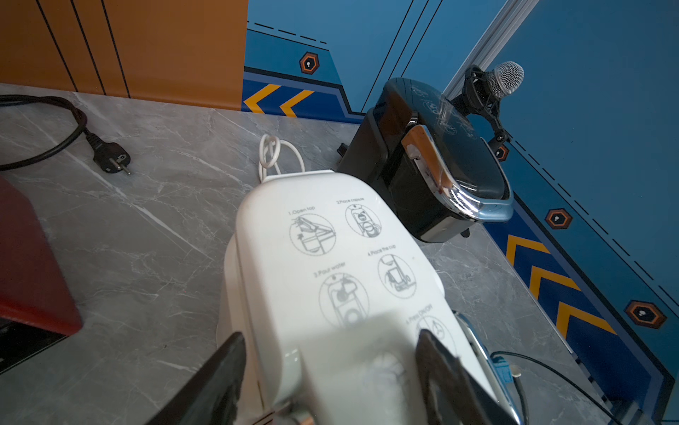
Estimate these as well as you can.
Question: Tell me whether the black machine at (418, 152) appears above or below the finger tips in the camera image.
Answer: In the camera image, the black machine at (418, 152) is above the finger tips.

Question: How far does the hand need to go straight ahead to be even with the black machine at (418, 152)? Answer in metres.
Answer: 0.172 metres forward.

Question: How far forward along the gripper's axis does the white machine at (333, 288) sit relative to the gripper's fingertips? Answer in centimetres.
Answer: I'd say 1.4 centimetres.

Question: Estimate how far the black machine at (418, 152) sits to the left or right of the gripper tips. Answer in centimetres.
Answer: Best guess: 8.6 centimetres to the right.

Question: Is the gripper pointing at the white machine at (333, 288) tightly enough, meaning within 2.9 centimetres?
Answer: yep

